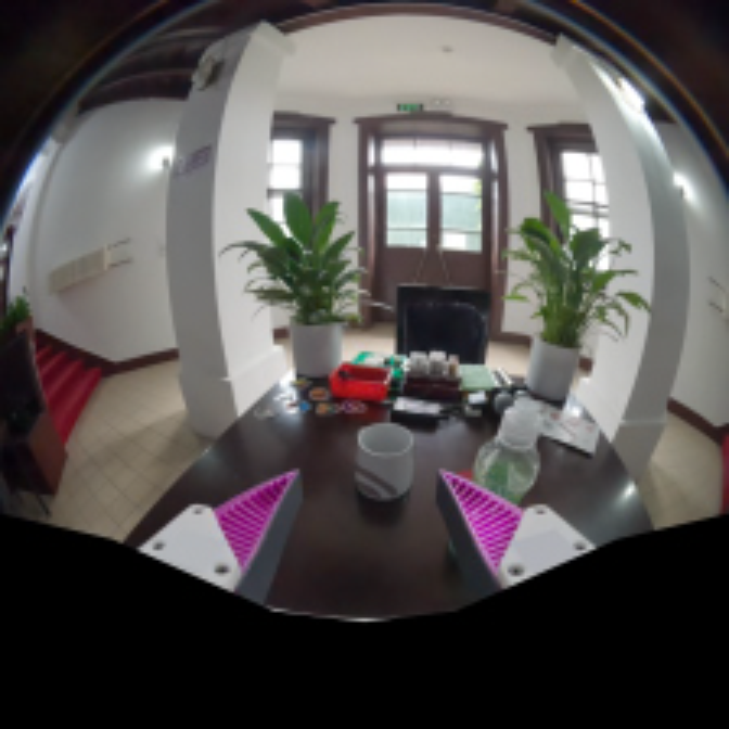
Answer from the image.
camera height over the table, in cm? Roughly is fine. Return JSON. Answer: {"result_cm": 36}
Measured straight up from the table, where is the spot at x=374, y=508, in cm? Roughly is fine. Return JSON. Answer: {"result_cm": 0}
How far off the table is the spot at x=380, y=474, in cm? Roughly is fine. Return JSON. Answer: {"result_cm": 6}
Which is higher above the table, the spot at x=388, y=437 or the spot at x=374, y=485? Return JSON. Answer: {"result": "spot at x=388, y=437"}
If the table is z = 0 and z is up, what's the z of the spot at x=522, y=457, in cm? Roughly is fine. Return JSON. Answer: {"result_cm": 19}
